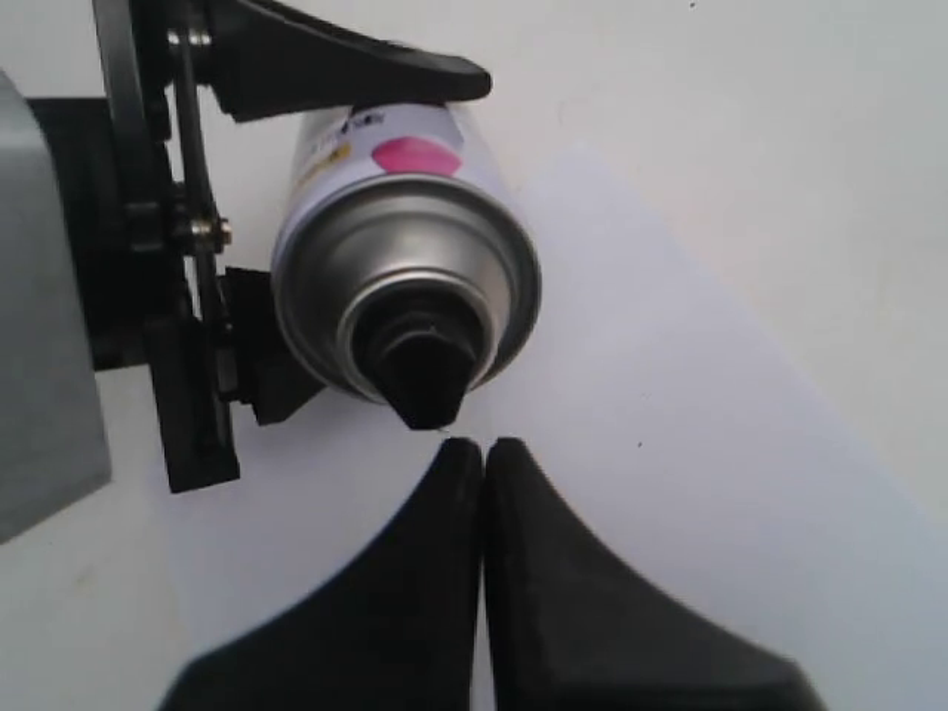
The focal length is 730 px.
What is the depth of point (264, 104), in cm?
16.8
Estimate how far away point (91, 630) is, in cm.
27.9
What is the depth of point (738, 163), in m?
0.259
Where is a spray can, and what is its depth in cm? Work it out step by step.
Pixel: (406, 270)
Edges: (273, 266), (538, 266)
Size in the image = 538 - 273 = 265 px
Actual size ≈ 5.6 cm
Depth = focal length × actual size / size in the image = 730 × 5.6 / 265 = 15.4 cm
